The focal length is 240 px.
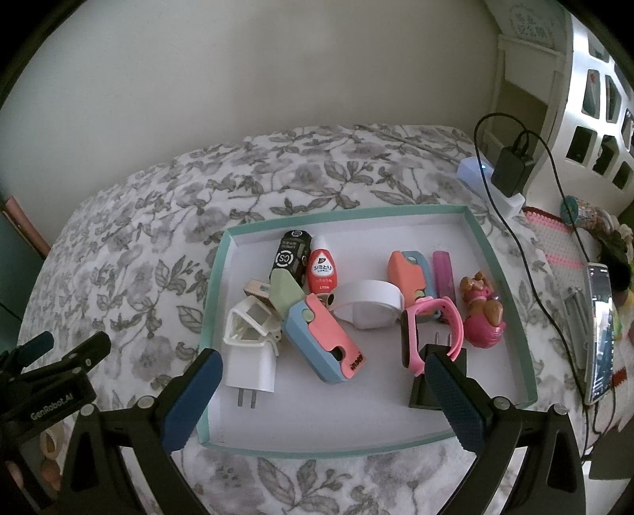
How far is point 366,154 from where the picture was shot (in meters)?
0.372

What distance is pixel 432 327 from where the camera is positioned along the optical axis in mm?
210

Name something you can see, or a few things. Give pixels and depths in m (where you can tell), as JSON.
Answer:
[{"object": "black bottle", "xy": [291, 256], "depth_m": 0.236}, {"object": "pink watch", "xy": [432, 331], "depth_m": 0.208}, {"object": "white charger", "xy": [251, 367], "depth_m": 0.185}, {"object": "white band", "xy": [369, 305]}, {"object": "shallow teal-rimmed tray", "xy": [216, 285], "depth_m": 0.239}, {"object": "black plug", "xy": [426, 386]}]

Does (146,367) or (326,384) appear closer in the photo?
(326,384)

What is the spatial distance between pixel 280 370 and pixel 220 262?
0.133 metres

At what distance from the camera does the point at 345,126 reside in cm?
44.0

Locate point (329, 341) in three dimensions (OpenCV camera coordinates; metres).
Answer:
(0.007, 0.047, 0.180)

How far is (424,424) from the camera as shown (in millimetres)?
166

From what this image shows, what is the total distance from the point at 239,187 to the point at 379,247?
0.244 meters

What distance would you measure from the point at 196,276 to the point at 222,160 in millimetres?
285

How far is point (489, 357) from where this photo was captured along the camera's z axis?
18.5 cm

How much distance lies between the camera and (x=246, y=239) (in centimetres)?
28.3

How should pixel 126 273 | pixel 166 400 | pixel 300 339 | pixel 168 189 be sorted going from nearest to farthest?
pixel 166 400, pixel 300 339, pixel 126 273, pixel 168 189

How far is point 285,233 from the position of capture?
28.0 centimetres

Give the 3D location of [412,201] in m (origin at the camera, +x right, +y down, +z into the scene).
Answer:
(0.124, -0.106, 0.303)

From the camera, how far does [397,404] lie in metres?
0.180

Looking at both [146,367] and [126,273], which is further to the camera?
[126,273]

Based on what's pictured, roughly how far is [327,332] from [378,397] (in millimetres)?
73
